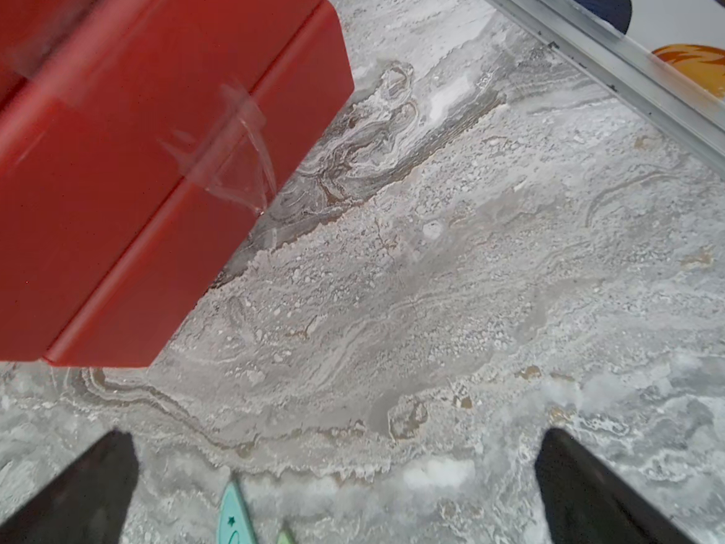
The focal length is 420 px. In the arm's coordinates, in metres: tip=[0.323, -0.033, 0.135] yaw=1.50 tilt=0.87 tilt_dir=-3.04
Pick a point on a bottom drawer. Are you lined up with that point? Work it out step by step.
Bottom drawer: pixel (123, 325)
Going straight down, the gripper lands at: (391, 427)
Offset right in the image ≈ -0.121 m
Offset up in the image ≈ 0.042 m
Image right, in the arm's axes = (cos(yaw), sin(yaw)) = (cos(1.50), sin(1.50)) = (0.071, 0.997)
Image up, in the arm's axes = (-sin(yaw), cos(yaw)) = (-0.997, 0.071)
Move = offset right × image right + offset up × image up = -0.121 × (0.071, 0.997) + 0.042 × (-0.997, 0.071) = (-0.050, -0.118) m
Goal = tip + move = (0.323, -0.033) + (-0.050, -0.118) = (0.273, -0.151) m
Length of the move = √((-0.050)² + (-0.118)²) = 0.128 m
Lined up (within 0.02 m)? 0.128 ≥ 0.02, so no
